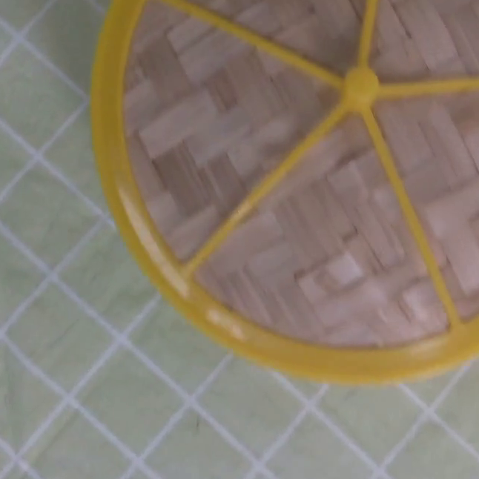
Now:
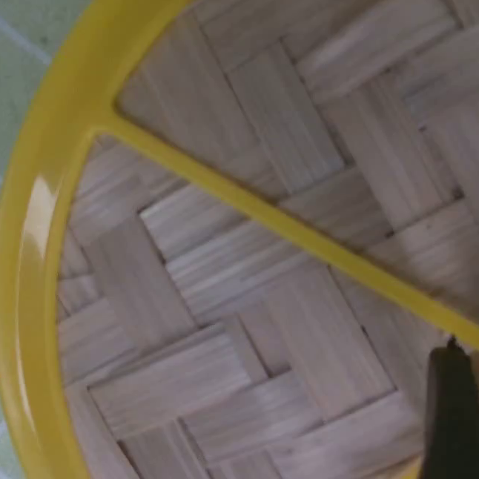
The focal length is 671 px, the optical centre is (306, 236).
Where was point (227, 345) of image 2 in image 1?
[206, 96]
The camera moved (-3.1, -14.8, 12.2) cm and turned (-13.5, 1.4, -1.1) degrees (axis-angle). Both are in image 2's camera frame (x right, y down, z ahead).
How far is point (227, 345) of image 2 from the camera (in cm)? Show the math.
In image 1: (206, 96)
Lens distortion: small
Corrected for the turn = (206, 96) rotated by (13.5, -1.4, 1.1) degrees = (185, -84)
Parallax in y = -84 - 345 = -429 px
Pixels from centre = -84 - 236 = -320 px
Depth = (focal length * move down - pixels from centre * move ahead) / parallax = (671 * (-14.8) - (-320) * 12.2) / (-429) = (-9930.8 - (-3904)) / (-429) = -6026.8 / (-429) = 14.0 cm
